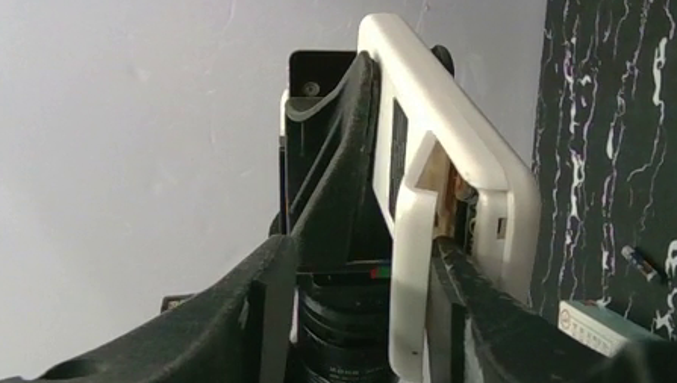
Question: Which is nearer to the camera, would you say: the spot at pixel x=161, y=41 or the spot at pixel x=382, y=314?
Answer: The spot at pixel x=382, y=314

Question: Please report the distance between the lens and the spot at pixel x=462, y=32.
Answer: 27.4 inches

Question: distance the spot at pixel x=100, y=5 and the spot at pixel x=382, y=314
Answer: 19.0 inches

Question: How far do you reckon the spot at pixel x=462, y=32 is from the spot at pixel x=161, y=41?
Answer: 12.2 inches

Question: Please report the distance between the lens and the spot at pixel x=261, y=208.
Answer: 27.2 inches

Question: Does the spot at pixel x=455, y=341 appear deeper in the image than the spot at pixel x=211, y=227? Answer yes or no.
Answer: No

Question: Camera distance of the spot at pixel x=100, y=5?
Answer: 25.1 inches

